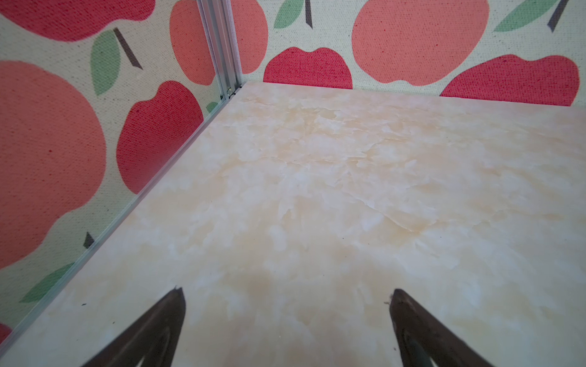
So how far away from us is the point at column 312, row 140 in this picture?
28.7 centimeters
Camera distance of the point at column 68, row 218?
21.8 centimeters
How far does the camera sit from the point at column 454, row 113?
31.7 centimeters
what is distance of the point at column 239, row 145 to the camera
28.3 centimeters
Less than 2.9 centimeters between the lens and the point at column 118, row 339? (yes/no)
No
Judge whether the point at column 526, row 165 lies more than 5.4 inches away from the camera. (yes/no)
Yes
